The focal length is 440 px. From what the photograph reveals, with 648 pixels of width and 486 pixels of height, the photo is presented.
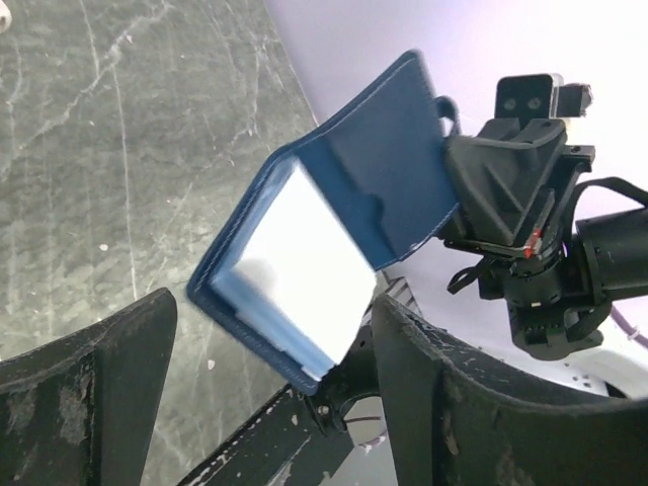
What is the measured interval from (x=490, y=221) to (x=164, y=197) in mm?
340

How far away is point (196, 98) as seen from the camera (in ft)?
1.828

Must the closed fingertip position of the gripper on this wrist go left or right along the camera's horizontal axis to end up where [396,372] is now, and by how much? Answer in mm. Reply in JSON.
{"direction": "right", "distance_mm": 36}

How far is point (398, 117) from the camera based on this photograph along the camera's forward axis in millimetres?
209

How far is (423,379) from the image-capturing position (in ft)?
0.306

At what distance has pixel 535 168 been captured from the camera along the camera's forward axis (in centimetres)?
28.9

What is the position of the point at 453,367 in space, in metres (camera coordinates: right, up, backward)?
(0.024, -0.024, -0.085)

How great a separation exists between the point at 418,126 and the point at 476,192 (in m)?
0.060

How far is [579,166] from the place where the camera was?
304 millimetres

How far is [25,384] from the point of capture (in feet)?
0.217

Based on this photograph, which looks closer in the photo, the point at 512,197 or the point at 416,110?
the point at 416,110

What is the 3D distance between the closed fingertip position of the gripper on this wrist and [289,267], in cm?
3.5

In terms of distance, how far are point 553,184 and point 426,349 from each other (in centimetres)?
25.5

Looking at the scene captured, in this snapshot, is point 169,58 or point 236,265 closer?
point 236,265

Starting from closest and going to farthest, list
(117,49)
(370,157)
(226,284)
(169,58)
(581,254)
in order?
1. (226,284)
2. (370,157)
3. (581,254)
4. (117,49)
5. (169,58)

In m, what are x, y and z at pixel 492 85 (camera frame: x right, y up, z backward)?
(0.259, 0.243, -0.695)

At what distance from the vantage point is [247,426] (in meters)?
0.462

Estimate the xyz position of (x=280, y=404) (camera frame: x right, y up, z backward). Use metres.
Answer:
(-0.051, -0.188, -0.505)

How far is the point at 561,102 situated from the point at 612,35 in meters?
0.387

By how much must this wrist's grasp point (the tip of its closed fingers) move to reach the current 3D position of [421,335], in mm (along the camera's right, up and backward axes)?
(40, -3, 45)

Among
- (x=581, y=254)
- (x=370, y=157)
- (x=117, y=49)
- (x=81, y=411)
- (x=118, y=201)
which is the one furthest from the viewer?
(x=117, y=49)

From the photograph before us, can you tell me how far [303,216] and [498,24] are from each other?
24.71 inches

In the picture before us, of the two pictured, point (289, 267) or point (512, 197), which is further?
point (512, 197)

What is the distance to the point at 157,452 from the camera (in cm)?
37.3

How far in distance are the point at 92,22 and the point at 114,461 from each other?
513 mm

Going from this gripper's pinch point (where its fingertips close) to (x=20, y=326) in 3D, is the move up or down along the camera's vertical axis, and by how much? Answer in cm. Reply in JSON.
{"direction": "down", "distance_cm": 4.6}

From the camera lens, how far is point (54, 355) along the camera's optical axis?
0.083 m
